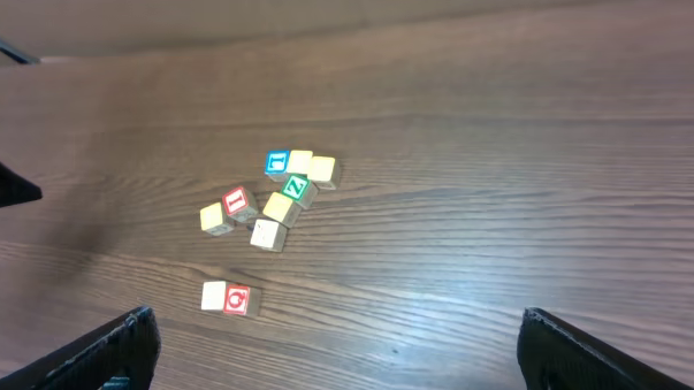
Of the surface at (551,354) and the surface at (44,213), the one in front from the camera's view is the surface at (551,354).
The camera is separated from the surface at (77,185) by 60.0 cm.
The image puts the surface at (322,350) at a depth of 40.1 cm.
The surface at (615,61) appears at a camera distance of 42.5 cm.
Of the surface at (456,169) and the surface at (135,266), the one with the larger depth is the surface at (135,266).
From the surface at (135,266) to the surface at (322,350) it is 29.6 cm.
